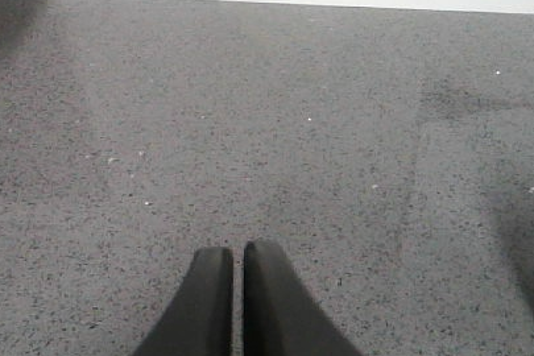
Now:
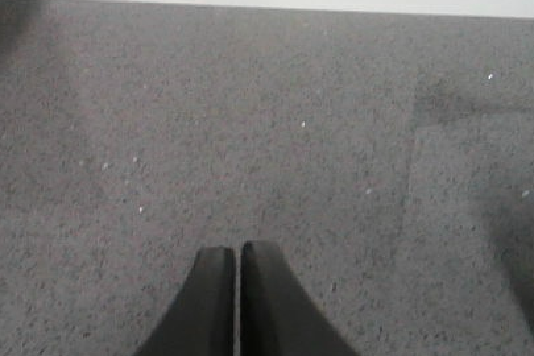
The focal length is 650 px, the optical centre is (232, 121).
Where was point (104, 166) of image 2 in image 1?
[110, 160]
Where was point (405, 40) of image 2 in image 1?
[411, 36]
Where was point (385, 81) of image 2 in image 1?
[392, 76]
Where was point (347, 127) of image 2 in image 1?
[353, 122]
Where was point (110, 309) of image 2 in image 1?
[116, 302]
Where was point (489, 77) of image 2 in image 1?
[496, 73]
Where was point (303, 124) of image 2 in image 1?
[309, 119]
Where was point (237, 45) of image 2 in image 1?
[243, 40]
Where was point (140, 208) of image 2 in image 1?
[146, 202]
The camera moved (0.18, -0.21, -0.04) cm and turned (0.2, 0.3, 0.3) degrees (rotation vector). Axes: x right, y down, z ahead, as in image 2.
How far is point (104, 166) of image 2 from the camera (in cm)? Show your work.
Same point in image 1: (110, 160)
Lens distortion: small
Corrected for the turn = (110, 160) rotated by (-0.2, -0.3, -0.3) degrees = (107, 163)
Shift in x = 107 - 104 = 3 px, too small to triangulate
Depth ≈ 45.3 cm
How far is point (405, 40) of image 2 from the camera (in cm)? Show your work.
Same point in image 1: (411, 36)
Lens distortion: small
Corrected for the turn = (411, 36) rotated by (-0.2, -0.3, -0.3) degrees = (407, 38)
Shift in x = 407 - 405 = 2 px, too small to triangulate
Depth ≈ 61.4 cm
